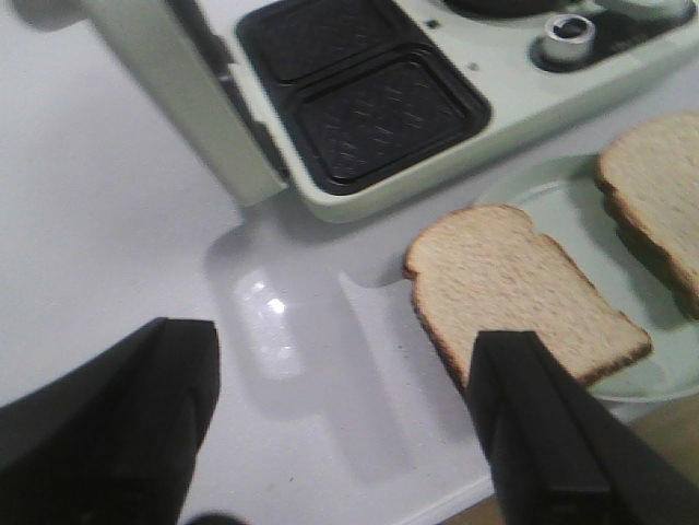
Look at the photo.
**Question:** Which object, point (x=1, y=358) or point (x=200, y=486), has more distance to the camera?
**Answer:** point (x=1, y=358)

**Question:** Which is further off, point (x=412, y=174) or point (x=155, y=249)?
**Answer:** point (x=155, y=249)

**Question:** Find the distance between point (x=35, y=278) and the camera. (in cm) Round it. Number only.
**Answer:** 45

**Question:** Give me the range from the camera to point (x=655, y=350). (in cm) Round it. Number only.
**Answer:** 32

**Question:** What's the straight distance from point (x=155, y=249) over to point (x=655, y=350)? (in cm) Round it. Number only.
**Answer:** 37

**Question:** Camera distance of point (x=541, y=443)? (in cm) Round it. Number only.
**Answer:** 8

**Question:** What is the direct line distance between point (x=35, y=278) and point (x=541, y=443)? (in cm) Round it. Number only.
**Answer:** 47

